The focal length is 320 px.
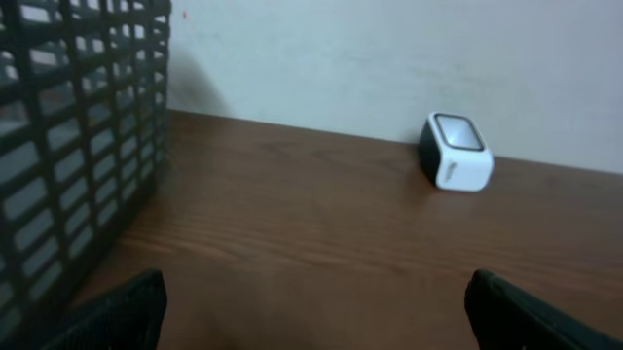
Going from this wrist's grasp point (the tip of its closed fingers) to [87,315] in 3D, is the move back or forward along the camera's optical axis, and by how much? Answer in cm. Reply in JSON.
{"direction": "back", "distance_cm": 2.8}

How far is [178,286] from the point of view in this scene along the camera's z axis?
282mm

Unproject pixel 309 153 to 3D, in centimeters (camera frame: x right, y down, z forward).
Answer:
(-0.9, -3.8, 53.9)

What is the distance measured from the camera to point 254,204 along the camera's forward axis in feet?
1.30

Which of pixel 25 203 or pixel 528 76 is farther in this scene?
pixel 528 76

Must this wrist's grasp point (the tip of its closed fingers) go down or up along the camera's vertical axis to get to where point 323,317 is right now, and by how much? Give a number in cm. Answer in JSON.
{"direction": "down", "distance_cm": 9.1}

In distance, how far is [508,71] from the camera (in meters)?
0.57

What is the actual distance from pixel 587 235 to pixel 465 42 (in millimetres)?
361

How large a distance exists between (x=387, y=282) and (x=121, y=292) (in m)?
0.29

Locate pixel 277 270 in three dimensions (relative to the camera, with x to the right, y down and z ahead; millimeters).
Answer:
(-36, 94, 314)

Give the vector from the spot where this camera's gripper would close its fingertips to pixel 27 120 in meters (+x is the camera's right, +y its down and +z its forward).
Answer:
(-0.146, -0.062, 0.066)

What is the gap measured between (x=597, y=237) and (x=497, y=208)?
5.54 inches

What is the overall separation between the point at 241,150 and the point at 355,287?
0.29 metres

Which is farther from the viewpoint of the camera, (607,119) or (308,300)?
(607,119)

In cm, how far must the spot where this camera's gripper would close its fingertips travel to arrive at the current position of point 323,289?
22.3

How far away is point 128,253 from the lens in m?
0.30

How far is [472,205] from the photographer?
47.9cm

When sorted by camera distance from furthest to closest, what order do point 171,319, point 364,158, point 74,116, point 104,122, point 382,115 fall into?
point 382,115, point 364,158, point 171,319, point 104,122, point 74,116

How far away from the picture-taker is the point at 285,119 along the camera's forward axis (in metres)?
0.62

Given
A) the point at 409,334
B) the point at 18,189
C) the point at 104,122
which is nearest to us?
the point at 18,189

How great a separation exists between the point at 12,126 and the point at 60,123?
0.114 feet

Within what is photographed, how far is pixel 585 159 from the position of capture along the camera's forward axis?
67.2cm

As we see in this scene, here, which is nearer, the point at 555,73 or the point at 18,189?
the point at 18,189

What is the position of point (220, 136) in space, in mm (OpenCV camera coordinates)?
(-159, -67, 537)

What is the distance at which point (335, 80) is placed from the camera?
0.58 m

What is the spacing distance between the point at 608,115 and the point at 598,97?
2.01 inches

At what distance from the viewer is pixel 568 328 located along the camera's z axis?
6.1 centimetres
